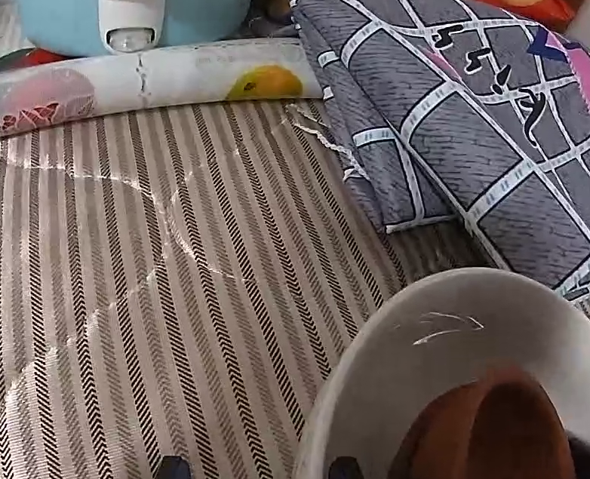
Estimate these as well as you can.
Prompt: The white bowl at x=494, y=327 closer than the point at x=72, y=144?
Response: Yes

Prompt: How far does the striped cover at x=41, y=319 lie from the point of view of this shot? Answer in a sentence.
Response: That's 14.4 centimetres.

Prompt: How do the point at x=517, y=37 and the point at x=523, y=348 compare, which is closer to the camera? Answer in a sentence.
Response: The point at x=523, y=348 is closer.

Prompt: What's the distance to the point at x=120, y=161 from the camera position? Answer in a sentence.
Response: It's roughly 19.5 centimetres from the lens.

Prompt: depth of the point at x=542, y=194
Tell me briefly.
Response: Close to 15.7 centimetres.

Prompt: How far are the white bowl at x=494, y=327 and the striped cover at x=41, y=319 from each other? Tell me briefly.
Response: About 15.0 centimetres apart.

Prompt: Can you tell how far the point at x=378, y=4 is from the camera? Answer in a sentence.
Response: It's about 20.2 centimetres away.

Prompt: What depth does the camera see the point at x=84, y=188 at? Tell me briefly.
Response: Close to 18.2 centimetres.

